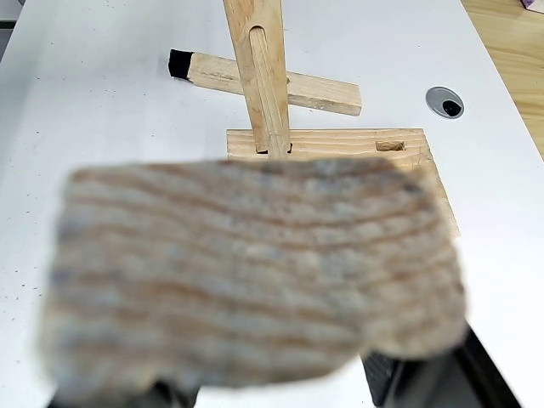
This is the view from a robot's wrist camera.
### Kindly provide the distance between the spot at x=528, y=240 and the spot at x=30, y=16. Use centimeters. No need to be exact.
roughly 68 centimeters

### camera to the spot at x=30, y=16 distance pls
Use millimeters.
roughly 324 millimeters

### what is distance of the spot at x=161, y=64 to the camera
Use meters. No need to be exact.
roughly 0.32 meters

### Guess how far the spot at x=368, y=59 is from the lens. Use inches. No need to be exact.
roughly 14 inches

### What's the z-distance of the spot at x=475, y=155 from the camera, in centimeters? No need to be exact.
roughly 32 centimeters

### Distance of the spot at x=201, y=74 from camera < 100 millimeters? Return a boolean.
false

